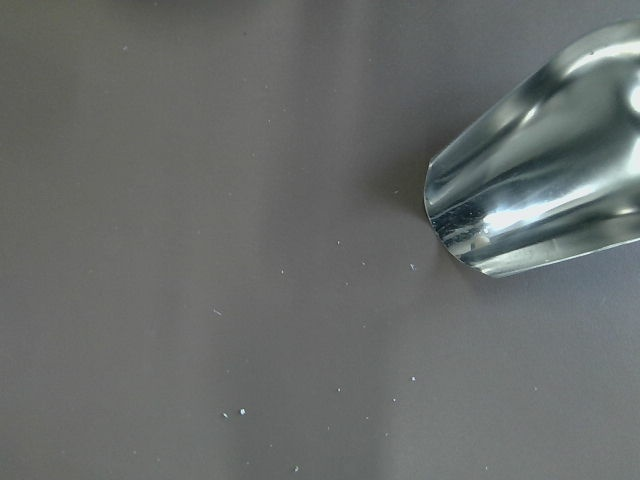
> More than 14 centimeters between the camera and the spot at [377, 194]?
yes
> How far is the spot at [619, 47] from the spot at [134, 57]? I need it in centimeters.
They're about 27.2 centimeters apart.
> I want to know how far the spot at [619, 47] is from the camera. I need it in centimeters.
It's roughly 22.4 centimeters from the lens.
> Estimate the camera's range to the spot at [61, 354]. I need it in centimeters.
29.5 centimeters, roughly.
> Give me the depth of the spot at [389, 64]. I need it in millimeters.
266 millimeters from the camera.
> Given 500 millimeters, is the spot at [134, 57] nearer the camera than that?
yes
